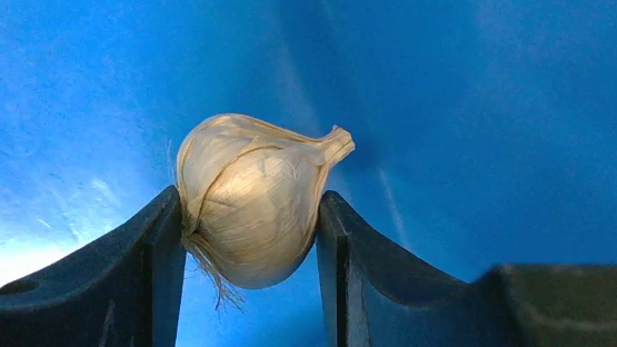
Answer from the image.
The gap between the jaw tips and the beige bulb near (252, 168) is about 2.5 cm.
